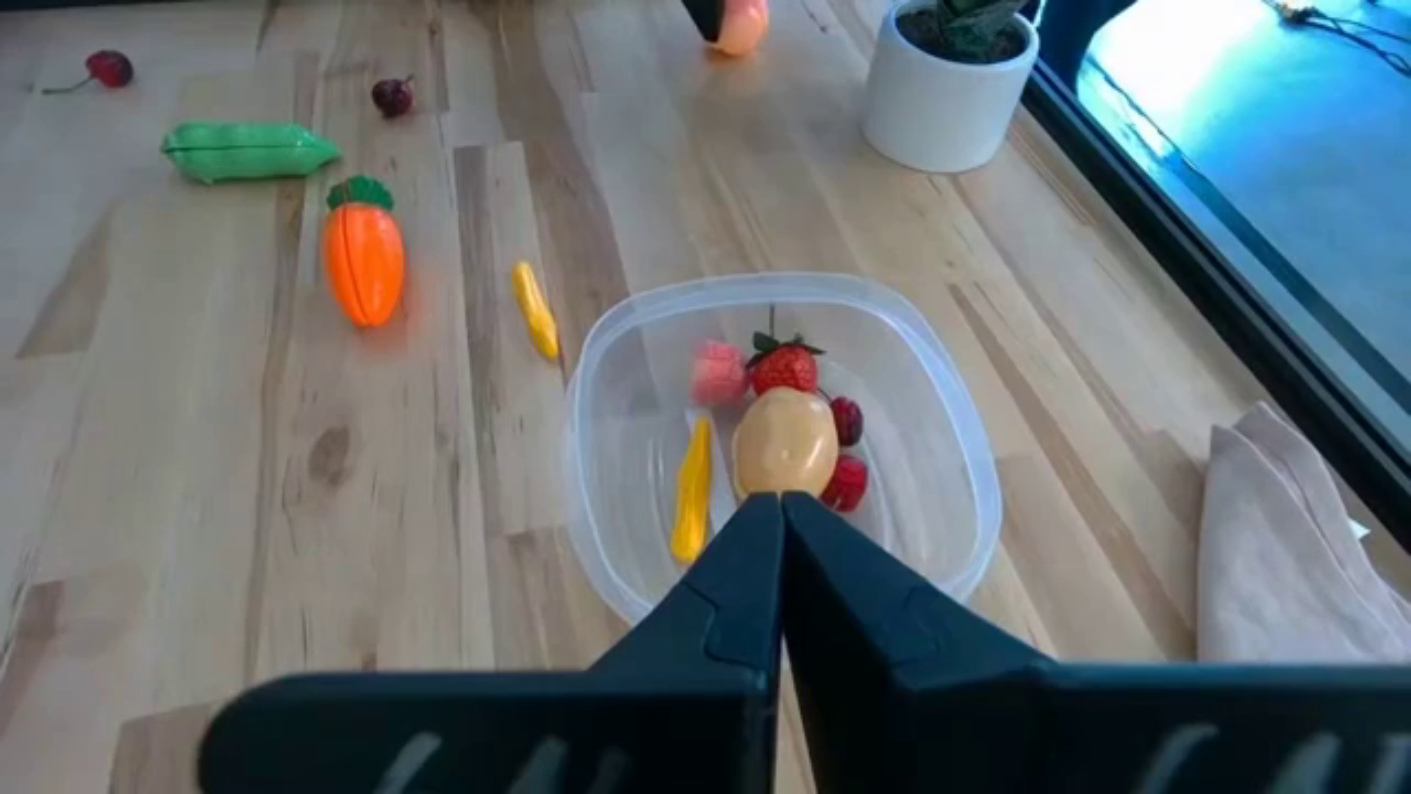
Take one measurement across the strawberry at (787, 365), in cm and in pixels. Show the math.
True span ≈ 3.4 cm
Opposite edges: (748, 363), (816, 367)
Span in the image = √((816 - 748)² + (367 - 363)²) = 68 px
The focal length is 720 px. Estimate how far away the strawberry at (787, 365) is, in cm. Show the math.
Depth = focal length · true span / span in the image = 720 · 3.4 / 68 = 36.0 cm
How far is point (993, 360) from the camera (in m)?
0.398
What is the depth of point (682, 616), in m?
0.067
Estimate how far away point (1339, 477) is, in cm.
36.8
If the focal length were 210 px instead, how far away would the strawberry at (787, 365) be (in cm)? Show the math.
Depth = focal length · true span / span in the image = 210 · 3.4 / 68 = 10.5 cm
